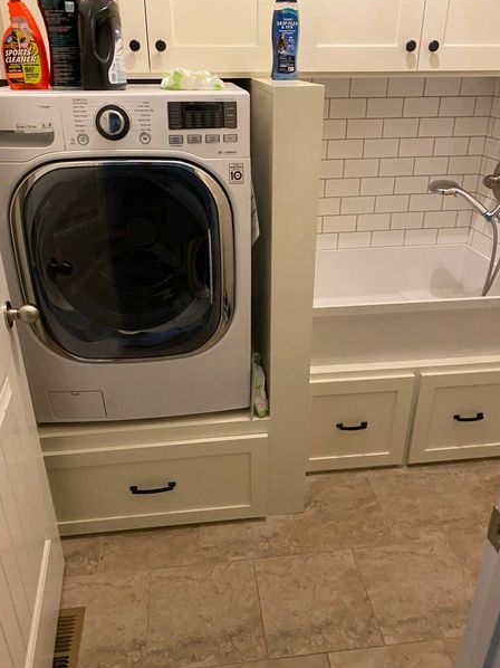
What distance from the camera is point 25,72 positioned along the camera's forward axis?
146cm

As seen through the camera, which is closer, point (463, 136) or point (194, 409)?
point (194, 409)

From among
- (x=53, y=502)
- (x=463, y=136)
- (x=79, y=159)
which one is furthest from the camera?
(x=463, y=136)

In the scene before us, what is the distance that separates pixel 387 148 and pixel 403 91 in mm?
232

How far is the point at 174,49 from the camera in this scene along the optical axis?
1750mm

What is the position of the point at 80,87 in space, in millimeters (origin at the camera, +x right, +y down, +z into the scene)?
(-455, -662, 1476)

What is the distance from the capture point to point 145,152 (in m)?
1.40

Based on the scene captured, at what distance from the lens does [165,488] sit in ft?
5.94

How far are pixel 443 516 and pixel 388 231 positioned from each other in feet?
4.13

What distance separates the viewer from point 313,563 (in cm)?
177

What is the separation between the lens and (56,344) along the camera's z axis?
1597mm

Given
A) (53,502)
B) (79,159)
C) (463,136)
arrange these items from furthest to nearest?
1. (463,136)
2. (53,502)
3. (79,159)

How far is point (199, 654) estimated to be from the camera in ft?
4.96

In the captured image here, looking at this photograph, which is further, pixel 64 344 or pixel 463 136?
pixel 463 136

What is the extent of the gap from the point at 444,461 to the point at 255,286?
3.46 ft

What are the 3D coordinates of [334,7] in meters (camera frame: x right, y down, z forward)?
(0.27, -1.06, 1.76)

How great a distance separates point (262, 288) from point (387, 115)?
3.58ft

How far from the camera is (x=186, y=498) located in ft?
6.10

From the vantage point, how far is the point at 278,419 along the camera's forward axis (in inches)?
70.3

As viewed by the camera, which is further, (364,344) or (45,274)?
(364,344)

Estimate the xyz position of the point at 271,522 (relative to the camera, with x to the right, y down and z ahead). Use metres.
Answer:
(0.08, 0.66, 1.93)

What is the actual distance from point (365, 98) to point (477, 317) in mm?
1023

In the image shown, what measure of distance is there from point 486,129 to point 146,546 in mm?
2190
